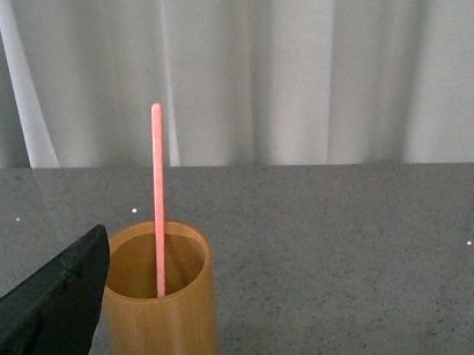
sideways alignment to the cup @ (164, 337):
6.5 cm to the left
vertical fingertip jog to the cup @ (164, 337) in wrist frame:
19.4 cm down
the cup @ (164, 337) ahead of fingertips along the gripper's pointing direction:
11.7 cm
